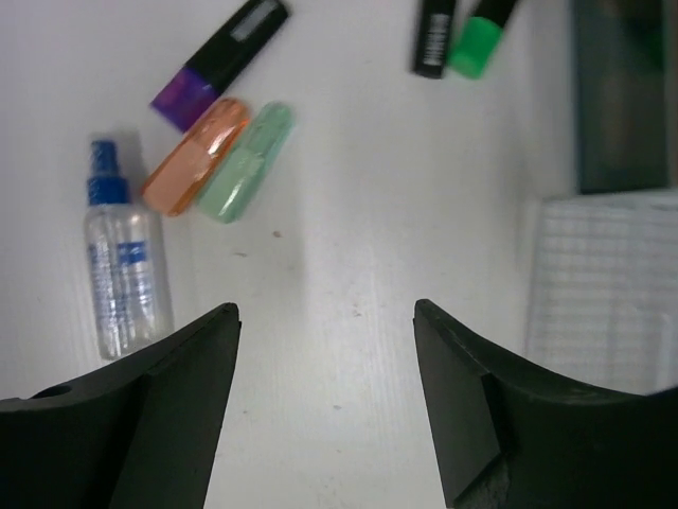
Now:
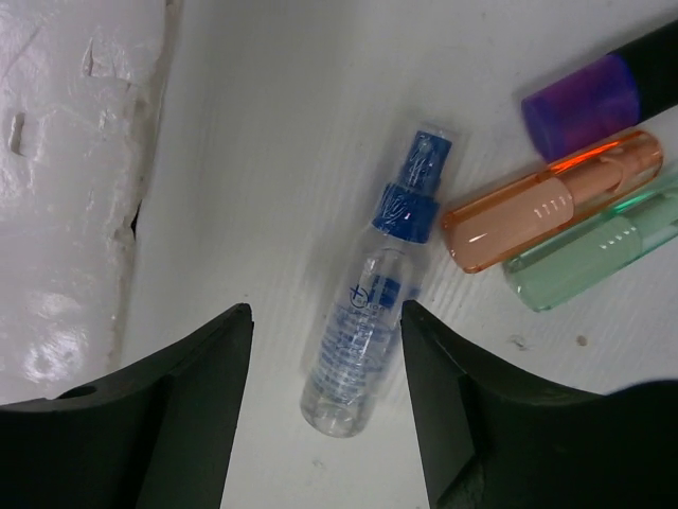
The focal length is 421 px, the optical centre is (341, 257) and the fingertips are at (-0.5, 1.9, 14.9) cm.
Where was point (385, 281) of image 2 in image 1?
[122, 238]
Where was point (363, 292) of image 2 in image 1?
[108, 248]
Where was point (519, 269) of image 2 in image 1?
[199, 201]
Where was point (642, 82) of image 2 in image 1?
[204, 76]
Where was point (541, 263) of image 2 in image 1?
[210, 192]
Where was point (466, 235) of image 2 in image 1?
[157, 193]
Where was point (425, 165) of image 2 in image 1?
[102, 160]
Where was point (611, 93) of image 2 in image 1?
[194, 88]
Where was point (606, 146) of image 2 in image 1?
[210, 114]
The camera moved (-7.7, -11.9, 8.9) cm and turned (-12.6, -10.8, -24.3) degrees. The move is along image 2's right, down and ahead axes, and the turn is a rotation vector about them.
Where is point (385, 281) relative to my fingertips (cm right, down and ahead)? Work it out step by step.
Same point in image 1: (122, 238)
Lens distortion: small
Corrected for the turn = (122, 238) rotated by (12.6, 10.8, 24.3) degrees = (249, 78)
Disparity in y = 78 - 281 = -203 px
Pixels from centre = 78 - 257 = -179 px
Depth = (focal length * move down - pixels from centre * move ahead) / disparity = (421 * (-11.9) - (-179) * 8.9) / (-203) = (-5009.9 - (-1593.1)) / (-203) = -3416.8 / (-203) = 16.8 cm
Right of the camera = (x - centre x) * depth / focal length = (385 - 341) * 16.8 / 421 = 1.8 cm
Down from the camera = (y - centre y) * depth / focal length = (281 - 257) * 16.8 / 421 = 1.0 cm
From the fingertips = (right, down, depth) - fingertips = (1.8, 1.0, 16.8) - (-0.5, 1.9, 14.9) = (2.3, -0.9, 1.9) cm
Between the fingers? no
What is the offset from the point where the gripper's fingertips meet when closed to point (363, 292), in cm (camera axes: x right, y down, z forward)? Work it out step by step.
Same point in image 1: (108, 248)
Lens distortion: small
Corrected for the turn = (108, 248) rotated by (12.6, 10.8, 24.3) degrees = (234, 83)
Disparity in y = 83 - 292 = -209 px
Pixels from centre = 83 - 257 = -174 px
Depth = (focal length * move down - pixels from centre * move ahead) / disparity = (421 * (-11.9) - (-174) * 8.9) / (-209) = (-5009.9 - (-1548.6)) / (-209) = -3461.3 / (-209) = 16.6 cm
Right of the camera = (x - centre x) * depth / focal length = (363 - 341) * 16.6 / 421 = 0.9 cm
Down from the camera = (y - centre y) * depth / focal length = (292 - 257) * 16.6 / 421 = 1.4 cm
From the fingertips = (right, down, depth) - fingertips = (0.9, 1.4, 16.6) - (-0.5, 1.9, 14.9) = (1.4, -0.5, 1.7) cm
Between the fingers? no
